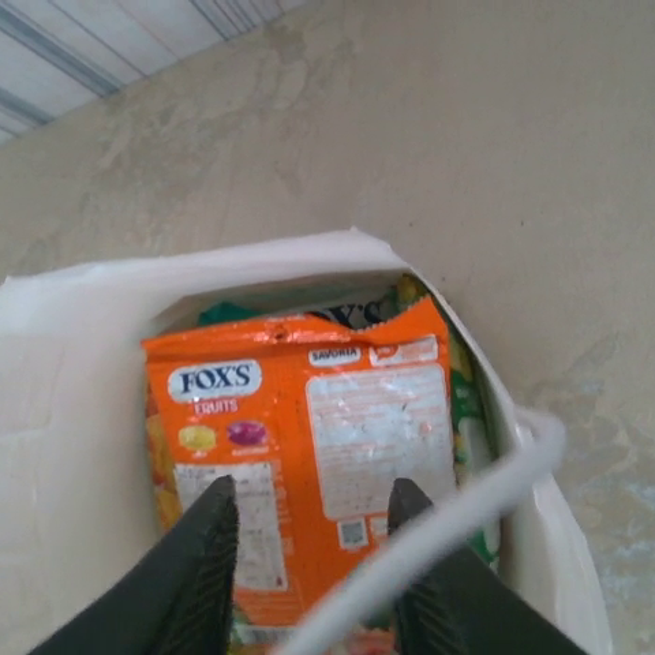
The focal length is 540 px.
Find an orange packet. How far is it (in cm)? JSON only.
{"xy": [315, 410], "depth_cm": 22.7}
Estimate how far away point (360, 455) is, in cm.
22.6
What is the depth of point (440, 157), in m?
0.387
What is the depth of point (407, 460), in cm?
22.5
